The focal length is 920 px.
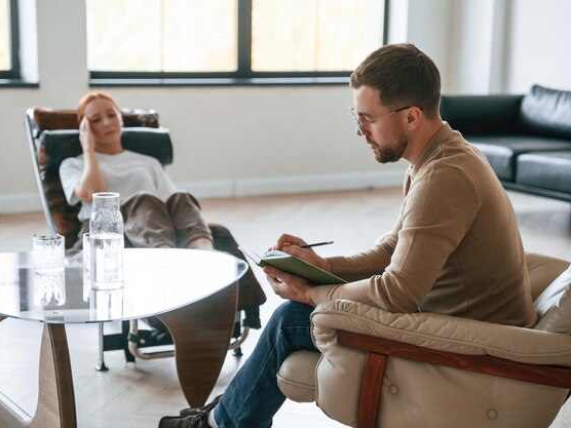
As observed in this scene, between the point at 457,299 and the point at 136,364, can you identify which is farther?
the point at 136,364

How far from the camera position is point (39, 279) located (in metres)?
2.88

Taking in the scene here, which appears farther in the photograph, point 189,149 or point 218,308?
point 189,149

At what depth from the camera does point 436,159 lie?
219 cm

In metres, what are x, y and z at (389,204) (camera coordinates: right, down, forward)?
(0.77, -0.07, 6.78)

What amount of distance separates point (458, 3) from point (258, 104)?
2.04 m

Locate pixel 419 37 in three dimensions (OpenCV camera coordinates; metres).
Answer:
(1.10, -1.46, 7.59)

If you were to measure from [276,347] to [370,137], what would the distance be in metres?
0.59

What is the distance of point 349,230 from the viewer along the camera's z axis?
586cm

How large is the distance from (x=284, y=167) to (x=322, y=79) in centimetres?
80

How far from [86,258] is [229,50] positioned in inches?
171

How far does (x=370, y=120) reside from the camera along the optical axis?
2.29 meters

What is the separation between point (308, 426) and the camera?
9.73 ft

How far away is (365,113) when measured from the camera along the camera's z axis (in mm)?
2281

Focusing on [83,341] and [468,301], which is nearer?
[468,301]

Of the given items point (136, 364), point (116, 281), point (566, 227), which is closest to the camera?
point (116, 281)

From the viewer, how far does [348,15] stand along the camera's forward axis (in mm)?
7531

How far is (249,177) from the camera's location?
23.1ft

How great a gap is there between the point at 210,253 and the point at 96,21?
3.73 metres

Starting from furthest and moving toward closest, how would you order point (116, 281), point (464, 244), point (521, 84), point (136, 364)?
1. point (521, 84)
2. point (136, 364)
3. point (116, 281)
4. point (464, 244)

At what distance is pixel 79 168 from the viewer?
13.1 ft

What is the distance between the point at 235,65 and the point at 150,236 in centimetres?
372

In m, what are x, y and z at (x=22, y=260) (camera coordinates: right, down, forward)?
(-0.91, 0.16, 3.17)
